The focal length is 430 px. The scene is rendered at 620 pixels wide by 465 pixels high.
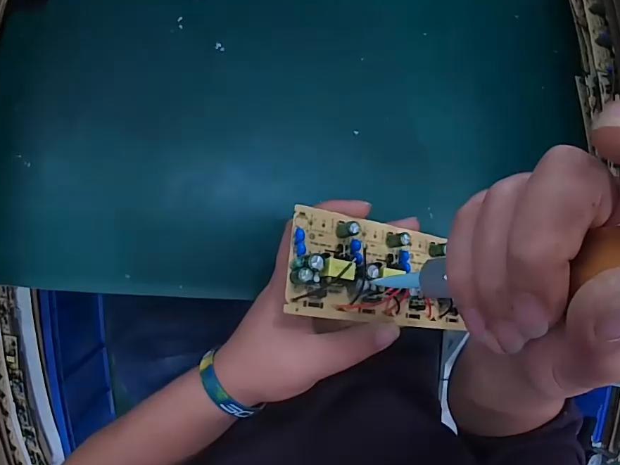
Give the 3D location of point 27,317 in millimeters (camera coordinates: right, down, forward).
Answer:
(-516, 144, 657)

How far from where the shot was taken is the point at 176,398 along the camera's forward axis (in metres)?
0.278

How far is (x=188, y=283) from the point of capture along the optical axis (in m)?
0.312

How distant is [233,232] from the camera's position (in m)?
0.312

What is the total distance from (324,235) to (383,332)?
2.65 inches

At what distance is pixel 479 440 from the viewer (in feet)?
0.904

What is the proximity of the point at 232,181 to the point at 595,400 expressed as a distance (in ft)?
3.688

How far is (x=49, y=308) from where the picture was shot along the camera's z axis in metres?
0.674

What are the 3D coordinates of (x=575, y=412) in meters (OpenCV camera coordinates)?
(0.229, 0.151, 0.298)

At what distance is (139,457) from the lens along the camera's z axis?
0.270 m

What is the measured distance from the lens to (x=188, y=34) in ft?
1.017

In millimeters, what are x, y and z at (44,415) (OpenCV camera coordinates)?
(-511, 340, 661)

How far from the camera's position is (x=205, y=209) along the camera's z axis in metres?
0.307

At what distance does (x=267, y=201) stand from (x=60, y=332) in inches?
25.35

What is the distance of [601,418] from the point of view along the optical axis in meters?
0.914
